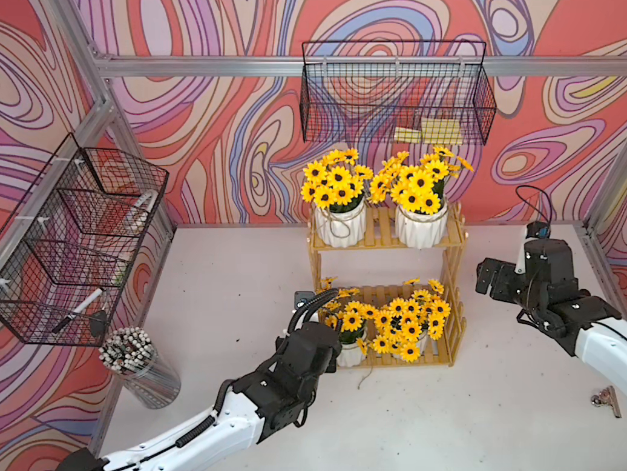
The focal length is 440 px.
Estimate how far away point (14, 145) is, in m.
0.719
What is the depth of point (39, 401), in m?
0.773
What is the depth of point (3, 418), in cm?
69.3
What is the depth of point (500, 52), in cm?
92.9
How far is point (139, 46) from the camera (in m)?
0.896
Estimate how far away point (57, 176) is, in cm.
77.3
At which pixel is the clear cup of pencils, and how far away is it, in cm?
(129, 352), 77.1 cm
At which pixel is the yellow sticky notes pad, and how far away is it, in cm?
(448, 131), 84.7 cm
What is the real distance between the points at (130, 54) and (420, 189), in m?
0.681
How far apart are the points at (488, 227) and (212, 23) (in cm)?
84.9
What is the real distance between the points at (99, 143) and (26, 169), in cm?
17.5
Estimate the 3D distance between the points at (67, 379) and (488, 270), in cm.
81.1
